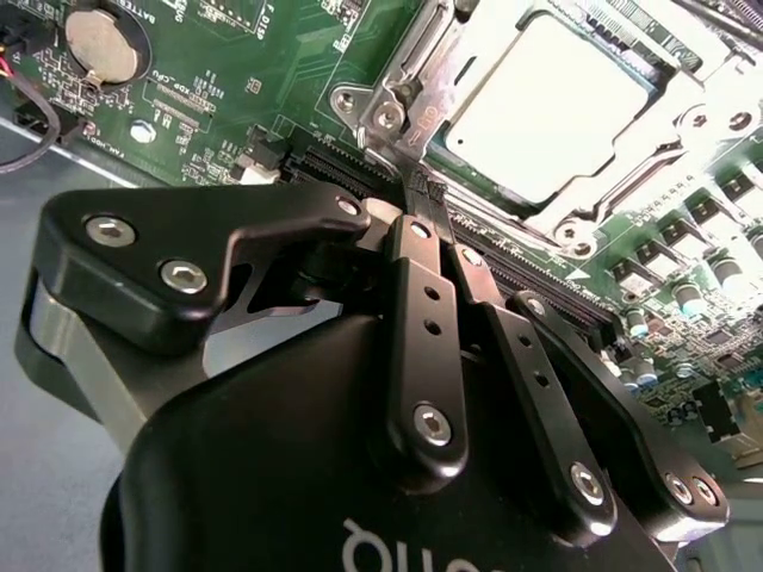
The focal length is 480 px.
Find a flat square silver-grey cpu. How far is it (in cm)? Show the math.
Pixel: (551, 106)
Endpoints: (500, 182), (599, 51)
Span in the image = sqrt((599 - 500)^2 + (182 - 51)^2) = 164 px
Actual span ≈ 4.2 cm
Distance from the camera = focal length * actual span / span in the image = 480 * 4.2 / 164 = 12.3 cm
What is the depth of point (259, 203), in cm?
10.1
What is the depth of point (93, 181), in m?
0.158
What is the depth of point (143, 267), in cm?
7.2
